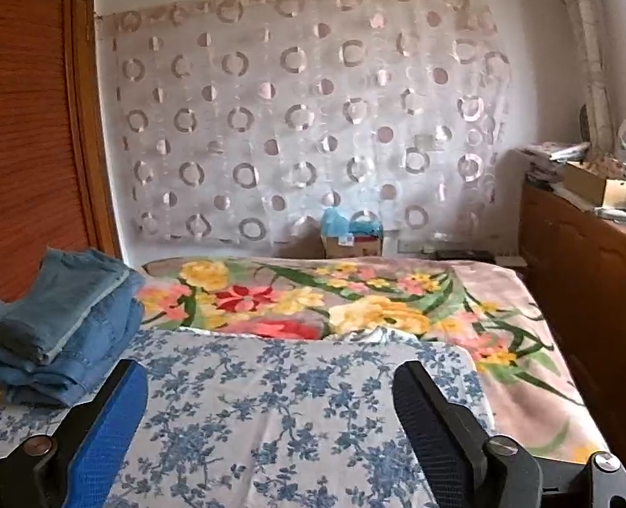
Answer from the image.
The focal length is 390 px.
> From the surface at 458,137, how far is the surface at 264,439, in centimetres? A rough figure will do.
194
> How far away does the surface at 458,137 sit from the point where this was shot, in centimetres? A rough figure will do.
196
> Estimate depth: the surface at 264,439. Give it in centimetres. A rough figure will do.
40
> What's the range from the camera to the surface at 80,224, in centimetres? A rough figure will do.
123
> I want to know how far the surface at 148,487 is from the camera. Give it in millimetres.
323
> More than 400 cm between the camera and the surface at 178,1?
No
